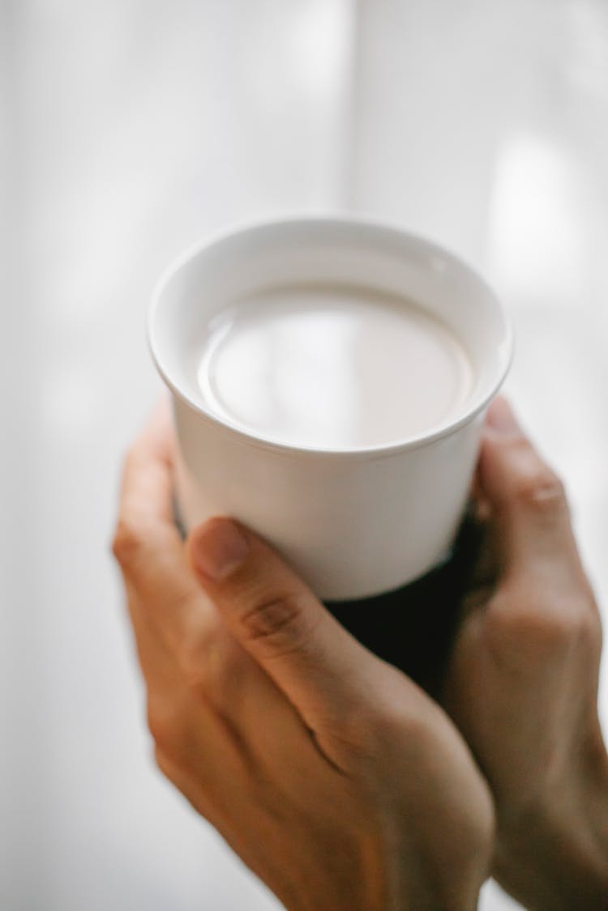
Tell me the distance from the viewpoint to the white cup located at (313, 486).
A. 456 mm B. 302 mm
B. 302 mm
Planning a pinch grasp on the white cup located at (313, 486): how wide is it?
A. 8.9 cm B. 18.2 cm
A. 8.9 cm
